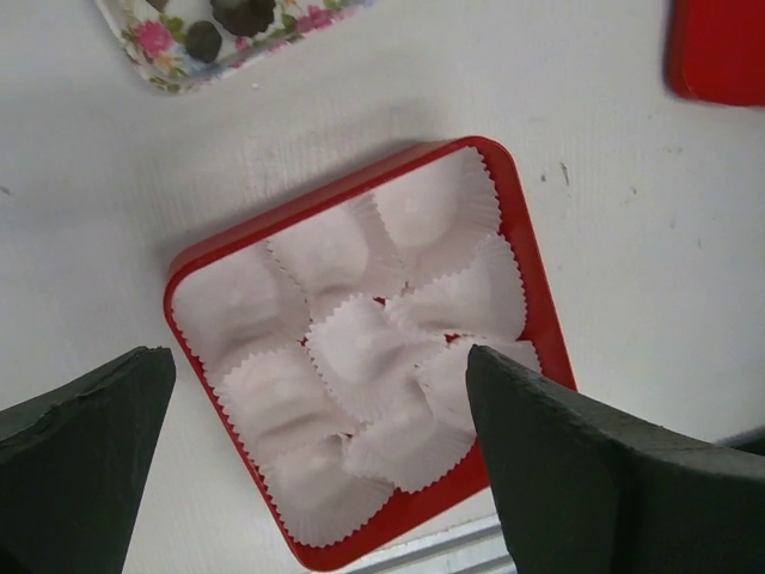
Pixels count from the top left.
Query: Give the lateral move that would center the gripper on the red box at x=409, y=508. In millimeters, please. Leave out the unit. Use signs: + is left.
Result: -53
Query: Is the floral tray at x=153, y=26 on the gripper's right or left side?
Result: left
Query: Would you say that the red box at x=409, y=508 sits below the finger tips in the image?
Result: yes
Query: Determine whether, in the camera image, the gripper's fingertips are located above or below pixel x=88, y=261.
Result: below
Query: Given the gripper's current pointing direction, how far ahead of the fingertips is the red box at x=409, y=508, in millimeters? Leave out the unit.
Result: 15
